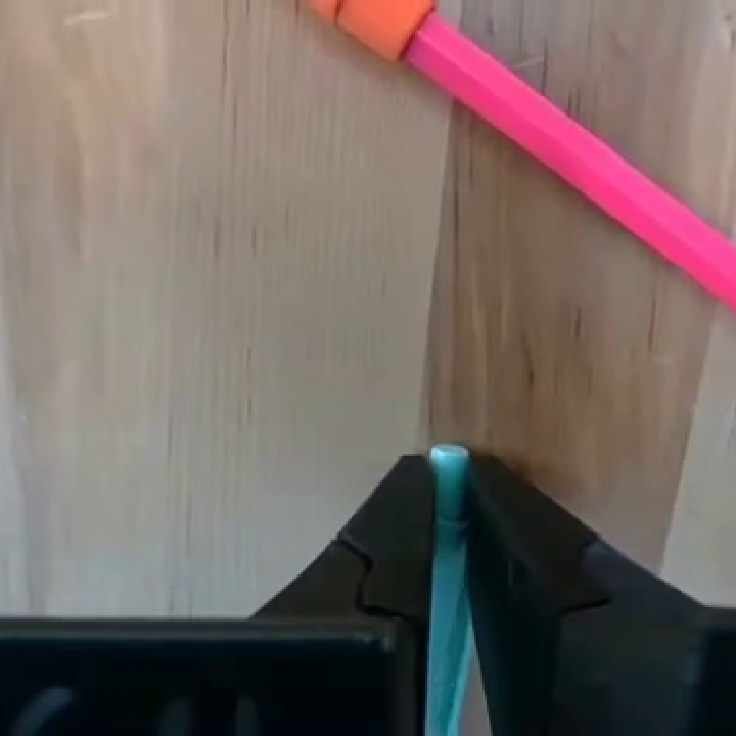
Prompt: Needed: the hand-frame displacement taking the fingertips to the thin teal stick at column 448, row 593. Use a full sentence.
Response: The arm brings its fingertips to the thin teal stick at column 448, row 593 by translating the gripper 0.1 cm left, 1.4 cm down and 0.9 cm back.

